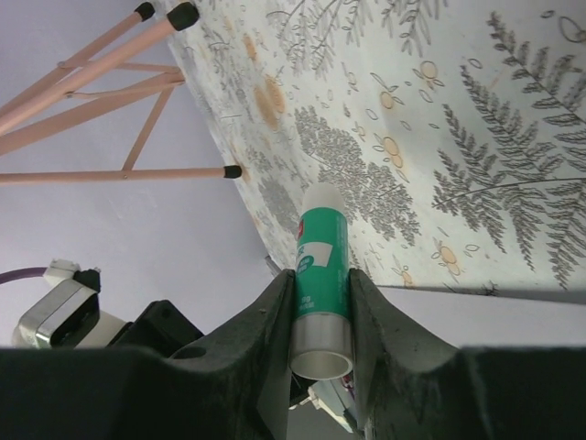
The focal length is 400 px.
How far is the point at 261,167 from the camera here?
1.547 ft

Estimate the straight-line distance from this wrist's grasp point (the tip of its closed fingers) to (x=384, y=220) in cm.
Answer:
10.0

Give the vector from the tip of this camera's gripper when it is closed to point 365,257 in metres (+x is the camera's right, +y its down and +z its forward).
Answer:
(0.044, 0.008, 0.148)

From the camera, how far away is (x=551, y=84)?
0.100 m

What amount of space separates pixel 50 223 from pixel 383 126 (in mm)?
710

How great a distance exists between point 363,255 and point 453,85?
0.185m

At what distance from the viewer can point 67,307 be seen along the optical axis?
26.5 cm

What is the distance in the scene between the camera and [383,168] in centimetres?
20.6

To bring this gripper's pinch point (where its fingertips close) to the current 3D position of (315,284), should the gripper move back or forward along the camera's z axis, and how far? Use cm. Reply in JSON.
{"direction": "back", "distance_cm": 2.2}

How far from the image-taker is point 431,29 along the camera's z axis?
0.129 meters

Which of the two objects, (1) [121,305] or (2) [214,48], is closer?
(2) [214,48]

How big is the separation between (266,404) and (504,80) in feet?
0.356

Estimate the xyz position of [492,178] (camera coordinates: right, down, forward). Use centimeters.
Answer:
(7.1, -1.5, 13.6)

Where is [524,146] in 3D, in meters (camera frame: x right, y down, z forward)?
(0.072, -0.023, 0.117)

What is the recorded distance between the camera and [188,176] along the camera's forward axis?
1.861ft

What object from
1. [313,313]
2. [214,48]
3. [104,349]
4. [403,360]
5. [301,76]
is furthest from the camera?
[214,48]

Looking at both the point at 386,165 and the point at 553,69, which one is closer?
the point at 553,69

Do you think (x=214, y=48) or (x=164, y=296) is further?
(x=164, y=296)

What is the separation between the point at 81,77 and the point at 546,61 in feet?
1.358

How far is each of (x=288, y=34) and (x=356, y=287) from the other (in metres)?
0.170

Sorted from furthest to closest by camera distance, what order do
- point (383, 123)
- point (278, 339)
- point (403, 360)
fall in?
point (383, 123) > point (278, 339) > point (403, 360)

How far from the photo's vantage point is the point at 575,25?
0.087 meters

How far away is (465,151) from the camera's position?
142 millimetres

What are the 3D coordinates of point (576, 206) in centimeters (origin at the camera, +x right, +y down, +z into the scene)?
(8.4, -0.4, 11.0)

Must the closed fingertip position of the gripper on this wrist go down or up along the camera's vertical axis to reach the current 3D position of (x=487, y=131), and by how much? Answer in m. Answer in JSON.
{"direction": "up", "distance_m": 0.050}

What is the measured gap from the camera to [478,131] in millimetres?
132

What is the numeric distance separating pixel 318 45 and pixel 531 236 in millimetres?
138
